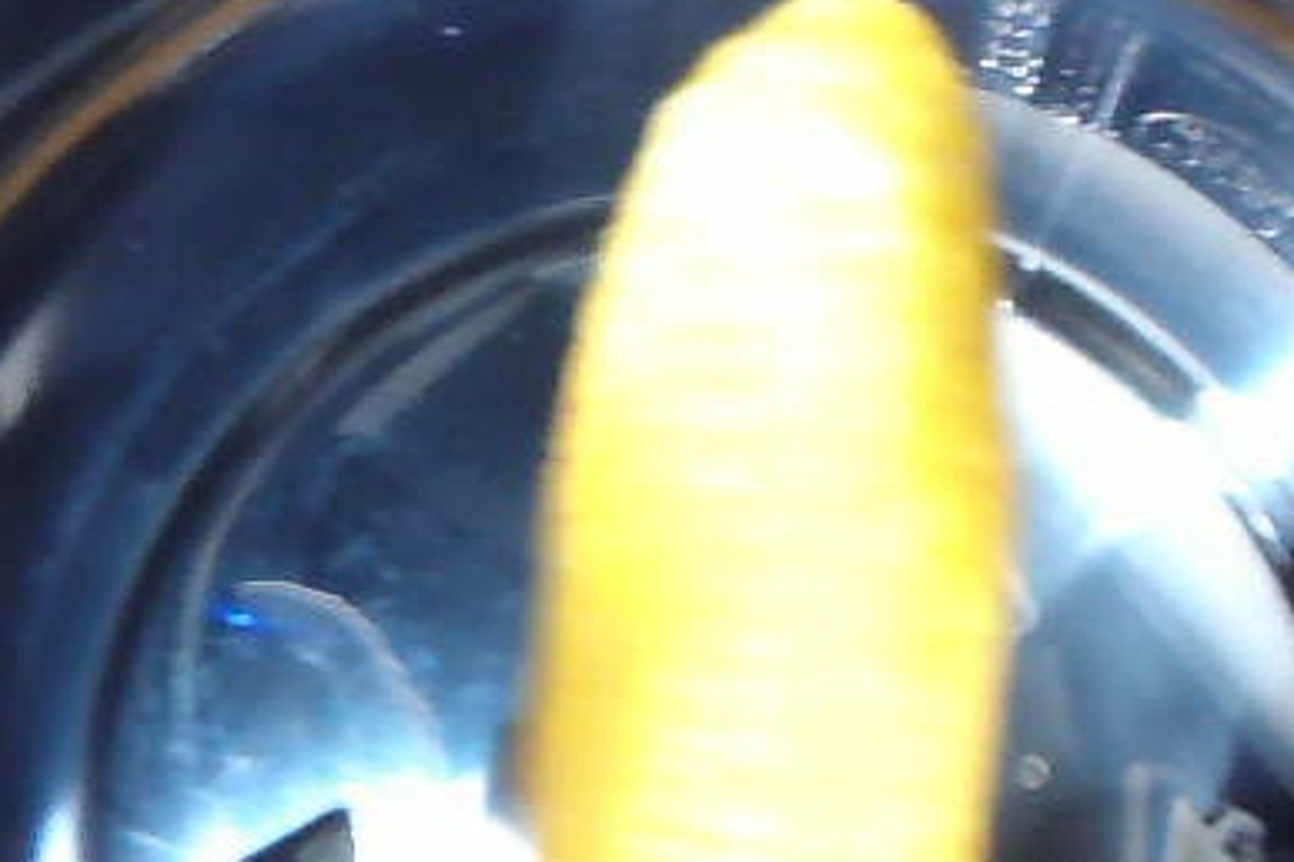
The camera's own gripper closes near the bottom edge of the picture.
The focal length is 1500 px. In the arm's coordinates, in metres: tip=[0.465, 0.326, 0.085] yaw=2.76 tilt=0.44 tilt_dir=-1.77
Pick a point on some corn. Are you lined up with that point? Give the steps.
Corn: at (770, 733)
Where the gripper would land: (790, 850)
Error right in the picture ≈ 0.001 m
Error up in the picture ≈ 0.012 m
Picture right, in the arm's axes = (cos(yaw), sin(yaw)) = (cos(2.76), sin(2.76)) = (-0.928, 0.372)
Picture up, in the arm's axes = (-sin(yaw), cos(yaw)) = (-0.372, -0.928)
Move = error right · picture right + error up · picture up = 0.001 · (-0.928, 0.372) + 0.012 · (-0.372, -0.928) = (-0.005, -0.011) m
New position = tip + move = (0.465, 0.326) + (-0.005, -0.011) = (0.460, 0.315) m
Length of the move = √((-0.005)² + (-0.011)²) = 0.012 m
Lined up (within 0.02 m)? 0.012 < 0.02, so yes
